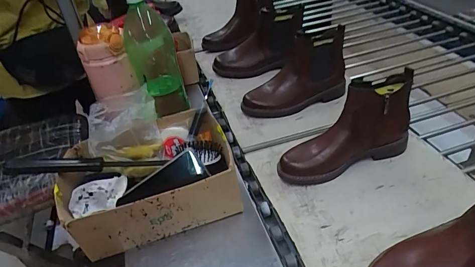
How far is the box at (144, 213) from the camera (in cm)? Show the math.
Edges: (57, 213), (232, 154)
Physical size ≈ 32.7 cm
Size in pixels = √((232 − 57)² + (213 − 154)²) = 185 px
Focal length ≈ 350 px
Depth = focal length × physical size / size in pixels = 350 × 32.7 / 185 = 61.9 cm
